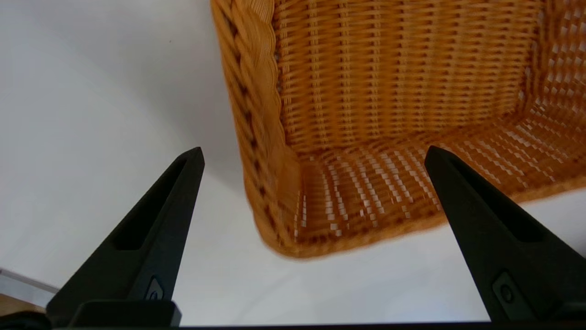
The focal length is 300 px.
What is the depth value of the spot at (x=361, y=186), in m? 0.208 m
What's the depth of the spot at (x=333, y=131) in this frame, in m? 0.229 m
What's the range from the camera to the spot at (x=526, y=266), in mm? 69 mm
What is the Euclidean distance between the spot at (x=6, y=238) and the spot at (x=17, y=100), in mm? 109 mm
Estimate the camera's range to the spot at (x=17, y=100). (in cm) 18.9 cm
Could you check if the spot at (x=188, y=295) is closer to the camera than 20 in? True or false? true
